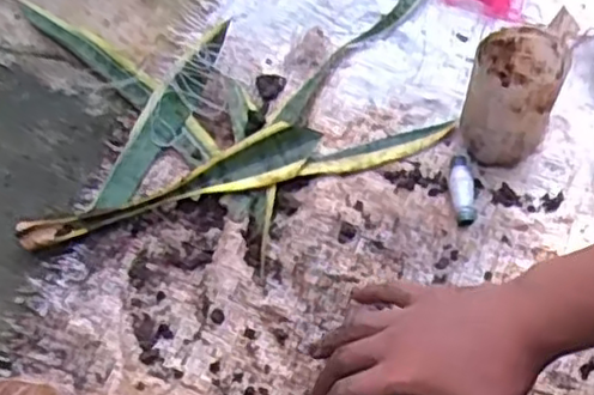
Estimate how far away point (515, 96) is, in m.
0.60
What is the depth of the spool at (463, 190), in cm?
64.2
